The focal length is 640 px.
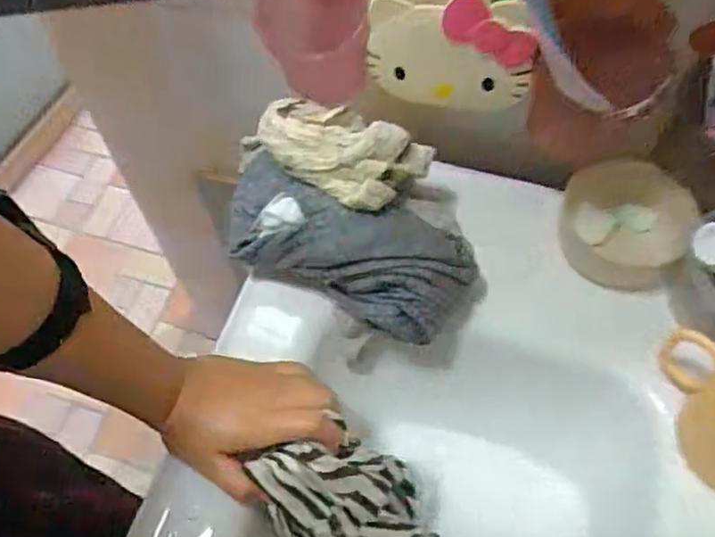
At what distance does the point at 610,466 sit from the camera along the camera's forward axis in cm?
53.9

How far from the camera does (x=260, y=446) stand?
1.530 feet

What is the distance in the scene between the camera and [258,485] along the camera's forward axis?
463 mm

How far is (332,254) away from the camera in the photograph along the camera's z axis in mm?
494

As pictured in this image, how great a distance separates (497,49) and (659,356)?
0.270 meters

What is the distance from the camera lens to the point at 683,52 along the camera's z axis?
46.1cm

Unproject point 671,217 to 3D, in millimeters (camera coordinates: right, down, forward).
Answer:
(277, -45, 570)

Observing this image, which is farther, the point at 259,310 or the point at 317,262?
the point at 259,310

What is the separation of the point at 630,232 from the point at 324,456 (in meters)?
0.343

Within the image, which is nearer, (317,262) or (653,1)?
(653,1)

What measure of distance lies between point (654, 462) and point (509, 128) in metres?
0.292

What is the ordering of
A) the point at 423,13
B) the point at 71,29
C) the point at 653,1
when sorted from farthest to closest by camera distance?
1. the point at 71,29
2. the point at 423,13
3. the point at 653,1

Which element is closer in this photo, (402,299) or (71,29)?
(402,299)

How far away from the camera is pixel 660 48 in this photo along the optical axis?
457mm

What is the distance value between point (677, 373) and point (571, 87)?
0.236 metres

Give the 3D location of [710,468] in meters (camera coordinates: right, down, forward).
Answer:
(0.267, 0.151, 0.496)

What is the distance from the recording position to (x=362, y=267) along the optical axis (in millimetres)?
491

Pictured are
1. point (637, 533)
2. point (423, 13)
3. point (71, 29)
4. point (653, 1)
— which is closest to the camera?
point (653, 1)

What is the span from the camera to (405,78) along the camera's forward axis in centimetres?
51.8

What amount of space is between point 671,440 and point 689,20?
313 millimetres

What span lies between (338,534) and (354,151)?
11.14 inches

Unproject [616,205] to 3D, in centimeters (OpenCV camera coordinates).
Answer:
(23.2, -5.7, 57.9)

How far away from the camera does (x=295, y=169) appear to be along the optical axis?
507mm
